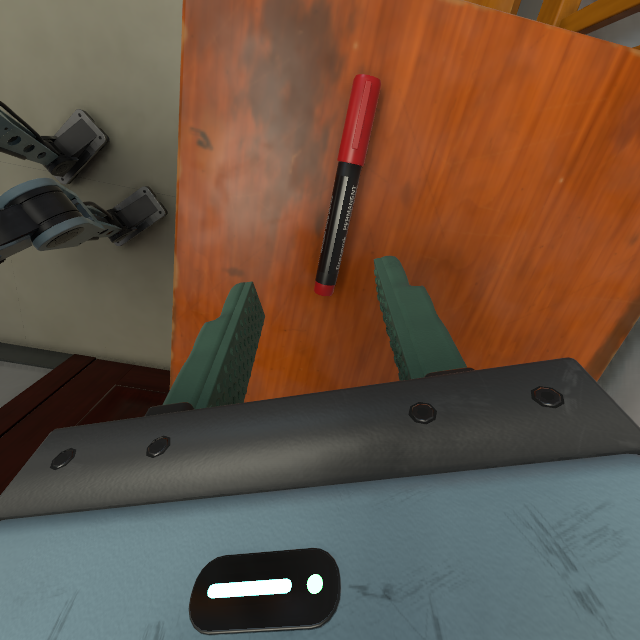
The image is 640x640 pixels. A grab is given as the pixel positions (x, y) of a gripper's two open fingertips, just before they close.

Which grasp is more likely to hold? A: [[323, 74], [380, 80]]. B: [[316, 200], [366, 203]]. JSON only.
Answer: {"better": "B", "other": "off_balance"}

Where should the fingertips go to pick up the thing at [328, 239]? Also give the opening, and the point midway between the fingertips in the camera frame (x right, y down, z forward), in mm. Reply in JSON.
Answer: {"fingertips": [[315, 192], [368, 204]], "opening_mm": 38, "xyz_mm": [16, -85, 232]}

